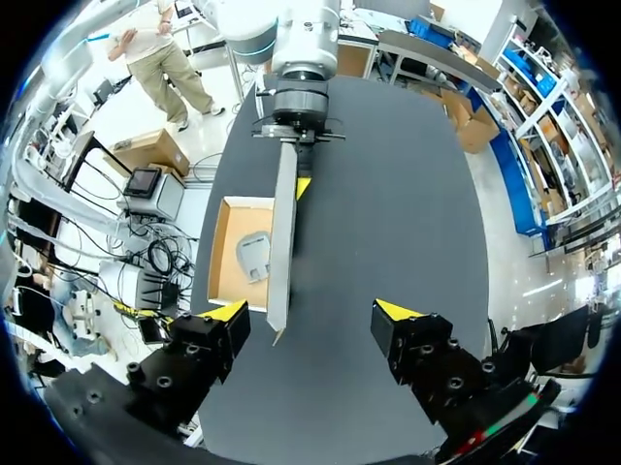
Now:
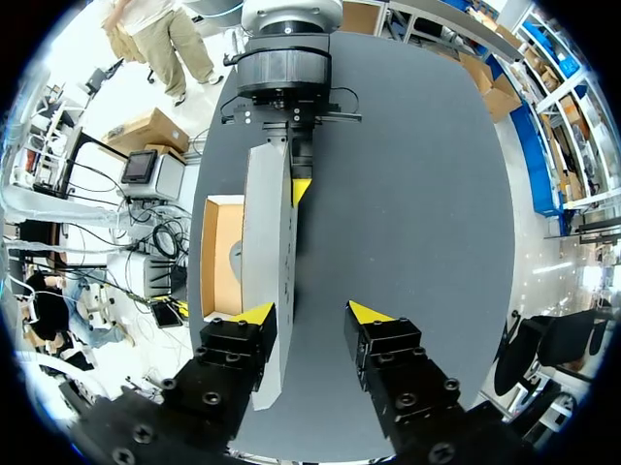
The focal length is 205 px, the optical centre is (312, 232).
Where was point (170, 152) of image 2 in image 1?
[172, 173]
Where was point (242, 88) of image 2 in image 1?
[275, 111]
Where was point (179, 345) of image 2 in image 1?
hidden
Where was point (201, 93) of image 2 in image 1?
[202, 123]
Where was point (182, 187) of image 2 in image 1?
[181, 208]
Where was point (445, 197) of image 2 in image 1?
[418, 205]
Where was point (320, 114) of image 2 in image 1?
[319, 135]
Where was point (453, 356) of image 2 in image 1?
hidden
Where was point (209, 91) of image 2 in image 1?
[209, 121]
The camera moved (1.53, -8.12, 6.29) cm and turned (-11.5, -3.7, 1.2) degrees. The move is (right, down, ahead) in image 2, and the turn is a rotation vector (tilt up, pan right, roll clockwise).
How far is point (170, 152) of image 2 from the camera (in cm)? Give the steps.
Match in image 1: (172, 173)
Lens distortion: too large to triangulate
Estimated depth ≈ 89.4 cm
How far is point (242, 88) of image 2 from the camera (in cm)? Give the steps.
Match in image 1: (275, 111)
Lens distortion: too large to triangulate
Estimated depth ≈ 10.6 cm
